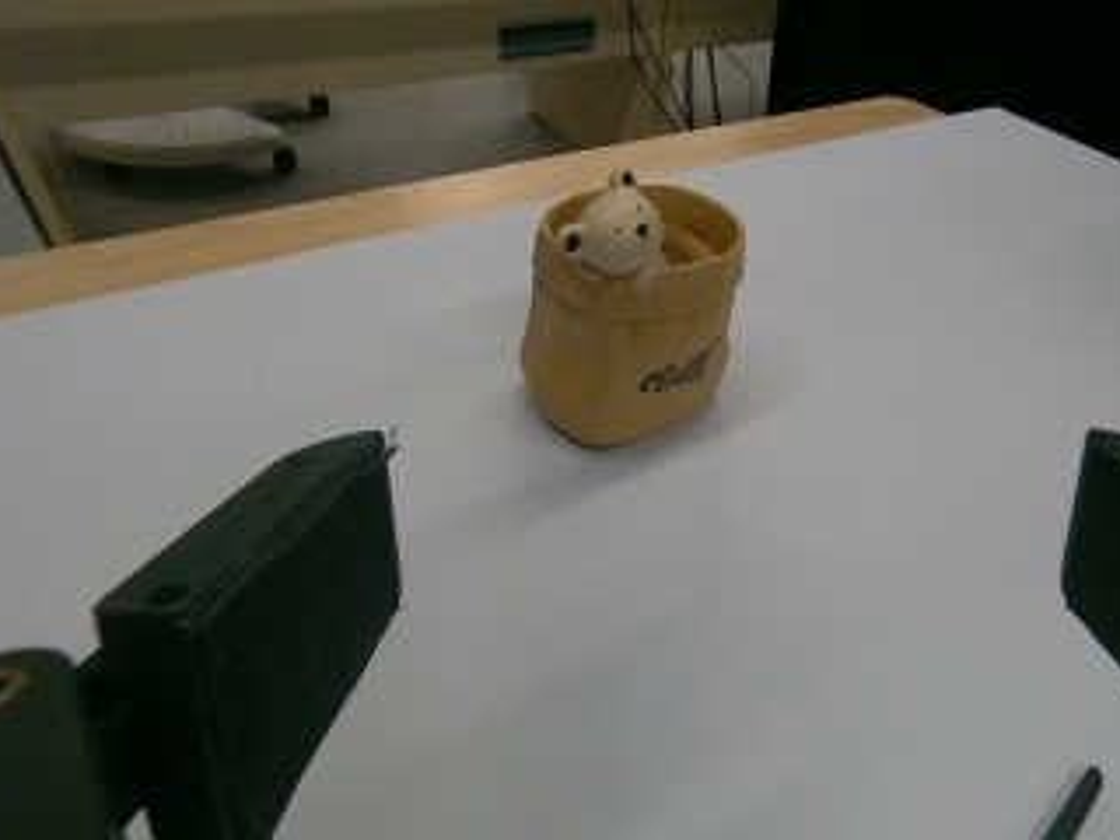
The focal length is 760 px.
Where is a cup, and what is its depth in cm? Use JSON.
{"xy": [631, 320], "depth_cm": 26.0}
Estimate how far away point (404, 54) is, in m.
1.38
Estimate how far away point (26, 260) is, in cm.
38.9
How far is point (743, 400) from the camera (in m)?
0.33
